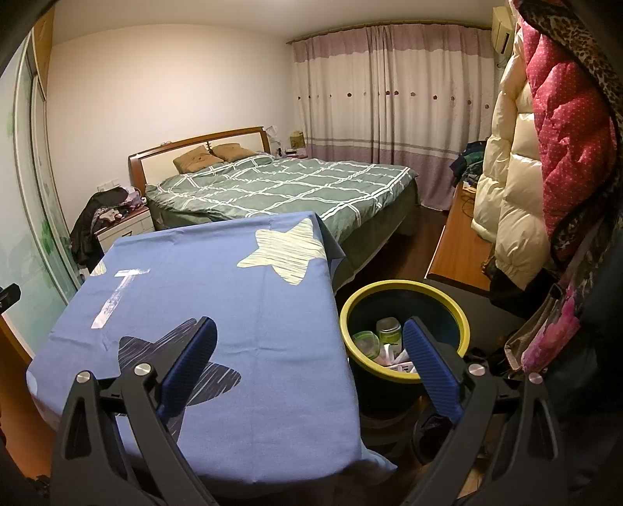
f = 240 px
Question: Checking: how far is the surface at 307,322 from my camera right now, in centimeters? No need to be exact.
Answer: ~33 cm.

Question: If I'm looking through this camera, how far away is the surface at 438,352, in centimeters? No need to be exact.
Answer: ~8 cm.

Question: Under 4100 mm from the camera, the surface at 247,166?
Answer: Yes.

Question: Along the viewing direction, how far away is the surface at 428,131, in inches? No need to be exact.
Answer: ~92 in.

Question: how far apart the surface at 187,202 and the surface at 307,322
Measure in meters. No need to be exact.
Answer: ~1.54 m.

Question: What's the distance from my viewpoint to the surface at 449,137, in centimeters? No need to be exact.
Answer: ~220 cm.

